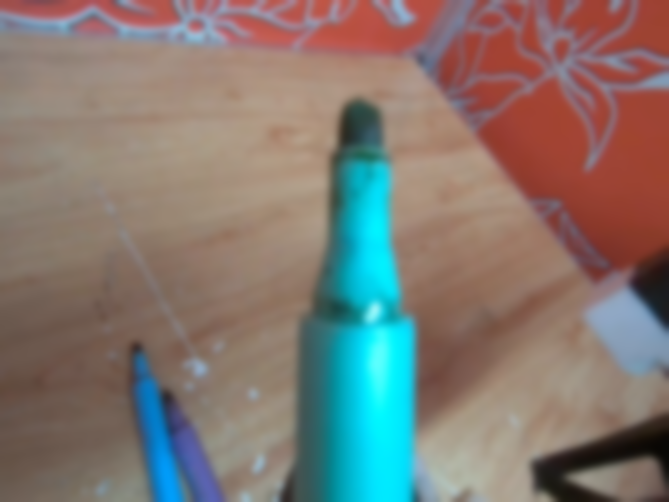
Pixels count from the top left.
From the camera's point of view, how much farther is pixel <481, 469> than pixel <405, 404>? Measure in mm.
~289 mm.
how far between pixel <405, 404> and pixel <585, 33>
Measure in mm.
~719 mm.
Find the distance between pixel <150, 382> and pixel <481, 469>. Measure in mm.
~277 mm.
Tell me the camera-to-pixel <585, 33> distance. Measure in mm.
~574 mm.
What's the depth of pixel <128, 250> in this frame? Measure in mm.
~314 mm.
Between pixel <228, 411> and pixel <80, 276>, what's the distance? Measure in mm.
~143 mm.
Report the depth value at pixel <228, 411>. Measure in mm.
~282 mm.
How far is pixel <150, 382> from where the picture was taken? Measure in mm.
~261 mm.
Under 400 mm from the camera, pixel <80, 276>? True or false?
True.
